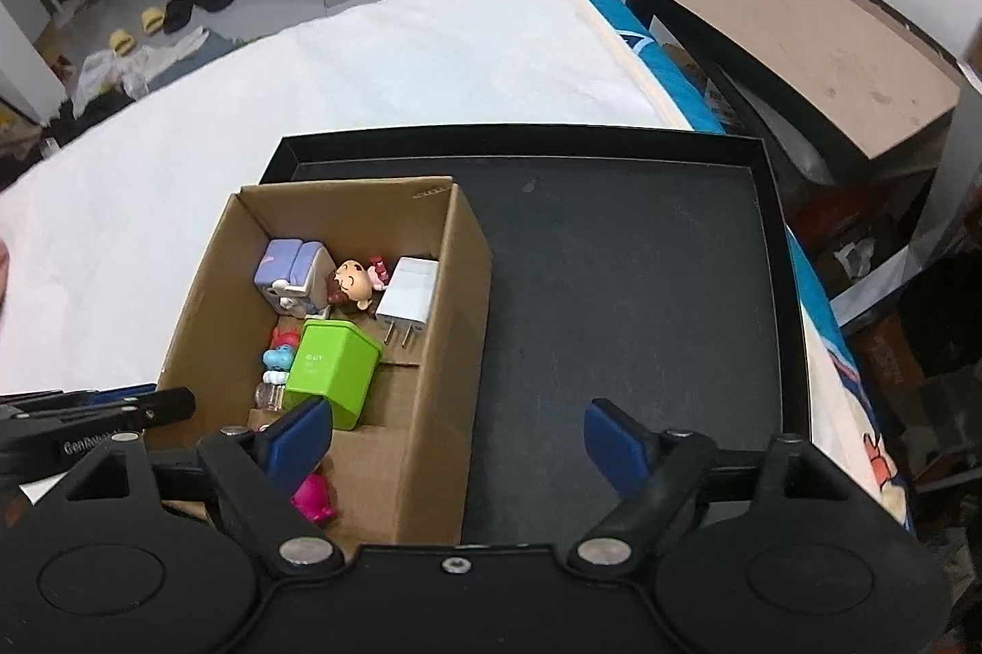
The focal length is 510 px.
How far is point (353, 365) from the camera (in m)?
0.295
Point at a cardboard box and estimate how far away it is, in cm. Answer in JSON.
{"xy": [410, 483], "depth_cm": 21.1}
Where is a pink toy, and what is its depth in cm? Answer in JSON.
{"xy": [312, 499], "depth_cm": 27.0}
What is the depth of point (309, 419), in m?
0.120
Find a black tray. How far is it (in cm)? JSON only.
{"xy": [645, 274], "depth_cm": 34.7}
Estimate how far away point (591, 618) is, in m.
0.045
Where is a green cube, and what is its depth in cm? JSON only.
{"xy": [334, 364], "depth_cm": 28.5}
